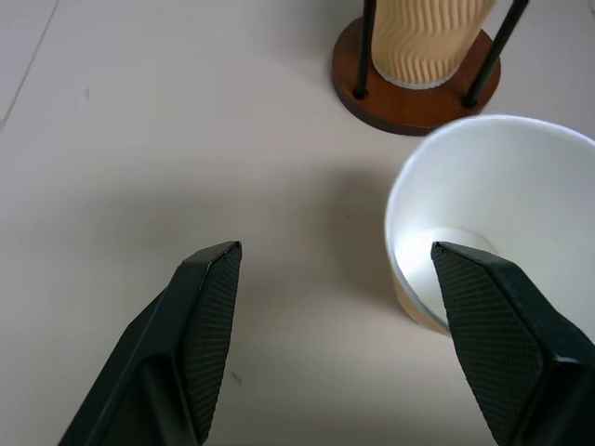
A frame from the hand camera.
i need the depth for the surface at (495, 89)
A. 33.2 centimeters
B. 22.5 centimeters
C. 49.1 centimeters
B
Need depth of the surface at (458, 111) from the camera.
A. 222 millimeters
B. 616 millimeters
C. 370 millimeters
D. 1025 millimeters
A
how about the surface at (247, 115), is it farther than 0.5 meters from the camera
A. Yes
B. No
B
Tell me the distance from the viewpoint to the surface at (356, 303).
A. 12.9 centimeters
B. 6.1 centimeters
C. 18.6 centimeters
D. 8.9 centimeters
C
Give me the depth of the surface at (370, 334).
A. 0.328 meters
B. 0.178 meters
B
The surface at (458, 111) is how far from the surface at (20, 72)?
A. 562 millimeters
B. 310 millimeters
B
